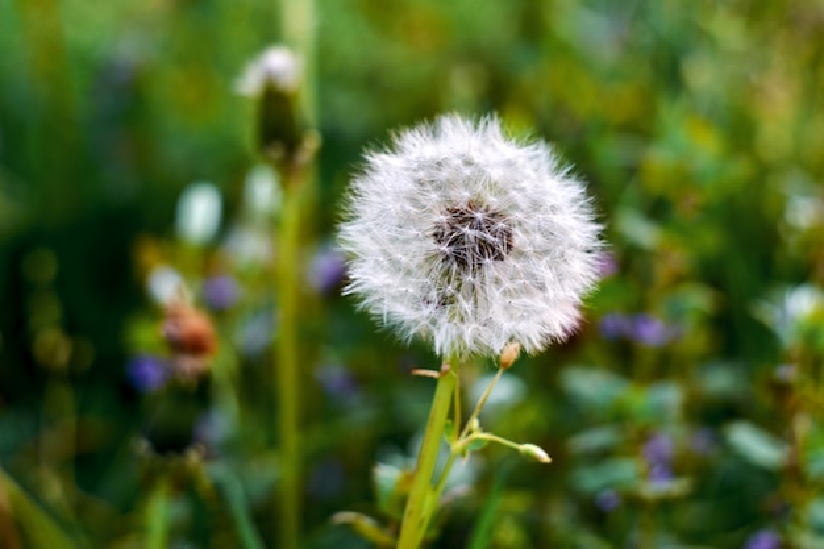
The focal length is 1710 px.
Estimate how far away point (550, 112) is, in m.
0.54
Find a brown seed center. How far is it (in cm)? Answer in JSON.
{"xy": [473, 236], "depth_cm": 28.2}
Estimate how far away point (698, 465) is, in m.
0.43
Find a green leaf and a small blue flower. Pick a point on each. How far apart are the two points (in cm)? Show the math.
Green leaf: pixel (757, 445), depth: about 36.1 cm
Small blue flower: pixel (650, 331), depth: about 40.1 cm
Difference in the image plane: about 2.8 cm
Depth difference = 40.1 - 36.1 = 4.0 cm
Straight-line distance = sqrt(difference in the image plane^2 + depth difference^2) = sqrt(2.8^2 + 4.0^2) = 4.9 cm
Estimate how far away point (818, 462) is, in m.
0.34
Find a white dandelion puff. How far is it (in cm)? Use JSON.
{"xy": [470, 240], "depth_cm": 28.2}
